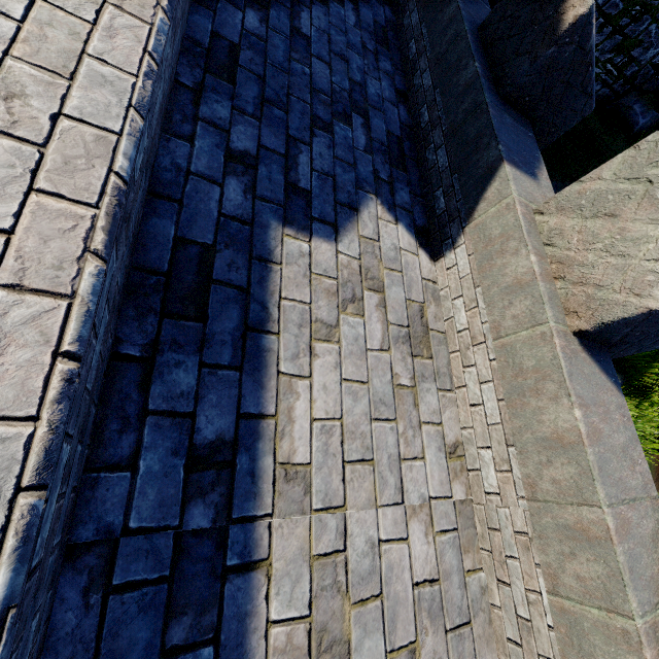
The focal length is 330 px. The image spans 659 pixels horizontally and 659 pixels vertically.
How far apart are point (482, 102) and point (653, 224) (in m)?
2.29

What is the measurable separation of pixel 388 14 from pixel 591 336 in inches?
248

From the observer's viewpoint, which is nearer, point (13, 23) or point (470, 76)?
point (13, 23)

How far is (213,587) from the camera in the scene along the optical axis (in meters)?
1.87

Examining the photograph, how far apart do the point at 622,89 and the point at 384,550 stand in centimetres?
1243

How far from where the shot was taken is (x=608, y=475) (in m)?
2.35

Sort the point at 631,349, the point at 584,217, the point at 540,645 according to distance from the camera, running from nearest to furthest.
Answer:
the point at 540,645 → the point at 584,217 → the point at 631,349

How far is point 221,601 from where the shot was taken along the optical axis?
187 cm

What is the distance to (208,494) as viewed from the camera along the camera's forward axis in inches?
78.9

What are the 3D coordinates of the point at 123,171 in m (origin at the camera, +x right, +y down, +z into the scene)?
(-0.85, -0.65, 1.36)

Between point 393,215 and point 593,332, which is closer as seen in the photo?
point 593,332

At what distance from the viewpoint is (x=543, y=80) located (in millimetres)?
3727

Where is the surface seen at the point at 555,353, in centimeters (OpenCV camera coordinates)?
(179, 19, 261)

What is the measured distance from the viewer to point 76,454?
1380mm

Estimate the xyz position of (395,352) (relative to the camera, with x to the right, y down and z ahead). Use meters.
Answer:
(0.64, 0.22, 3.15)

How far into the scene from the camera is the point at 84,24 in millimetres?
1465

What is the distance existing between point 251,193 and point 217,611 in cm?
299

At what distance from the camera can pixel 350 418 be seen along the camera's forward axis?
2654 mm

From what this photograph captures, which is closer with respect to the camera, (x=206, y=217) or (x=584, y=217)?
(x=206, y=217)

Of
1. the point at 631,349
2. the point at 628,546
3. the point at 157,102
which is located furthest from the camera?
the point at 631,349

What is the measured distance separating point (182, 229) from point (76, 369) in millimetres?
1674

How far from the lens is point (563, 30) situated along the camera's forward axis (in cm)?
331

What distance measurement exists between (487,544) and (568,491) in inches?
35.4
